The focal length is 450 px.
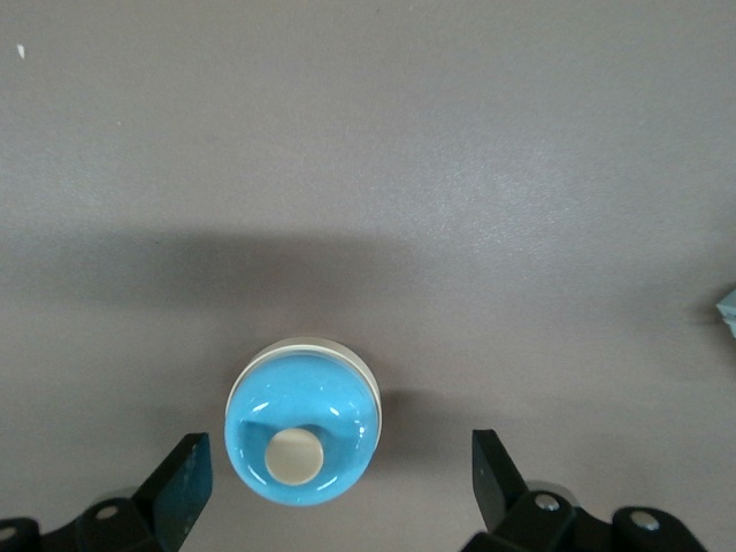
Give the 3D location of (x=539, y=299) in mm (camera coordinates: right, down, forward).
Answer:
(70, 9, 184)

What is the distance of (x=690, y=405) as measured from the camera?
188 millimetres

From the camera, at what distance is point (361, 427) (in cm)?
15.9

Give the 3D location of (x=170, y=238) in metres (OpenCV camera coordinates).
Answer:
(-0.081, -0.016, 0.180)

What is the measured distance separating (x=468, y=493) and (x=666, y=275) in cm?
12.4

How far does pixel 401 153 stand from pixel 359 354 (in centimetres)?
8.4

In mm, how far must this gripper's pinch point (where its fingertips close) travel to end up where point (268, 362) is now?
39

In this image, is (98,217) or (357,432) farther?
(98,217)

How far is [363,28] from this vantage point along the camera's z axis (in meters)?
0.172

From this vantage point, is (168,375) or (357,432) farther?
(168,375)

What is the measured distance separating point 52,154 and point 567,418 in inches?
9.36

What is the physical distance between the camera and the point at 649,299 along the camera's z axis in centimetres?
18.4

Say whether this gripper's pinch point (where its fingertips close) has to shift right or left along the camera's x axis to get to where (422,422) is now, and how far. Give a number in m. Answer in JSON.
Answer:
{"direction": "right", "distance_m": 0.033}

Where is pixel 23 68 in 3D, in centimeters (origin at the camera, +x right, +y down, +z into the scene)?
(-13.5, -8.2, 17.2)

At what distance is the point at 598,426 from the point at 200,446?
0.523ft

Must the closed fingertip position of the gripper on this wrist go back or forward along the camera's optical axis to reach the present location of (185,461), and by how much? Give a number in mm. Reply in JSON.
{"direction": "back", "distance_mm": 34}

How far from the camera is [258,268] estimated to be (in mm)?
181

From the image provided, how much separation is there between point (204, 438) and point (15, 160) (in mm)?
136

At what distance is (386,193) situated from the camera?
0.179m

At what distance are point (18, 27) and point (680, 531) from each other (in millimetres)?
263

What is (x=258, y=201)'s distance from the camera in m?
0.179

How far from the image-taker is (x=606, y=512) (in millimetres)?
193

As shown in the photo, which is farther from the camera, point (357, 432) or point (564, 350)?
point (564, 350)

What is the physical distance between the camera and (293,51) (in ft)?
0.567

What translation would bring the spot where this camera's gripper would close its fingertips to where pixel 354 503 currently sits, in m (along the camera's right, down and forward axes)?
(0.004, 0.038, 0.028)
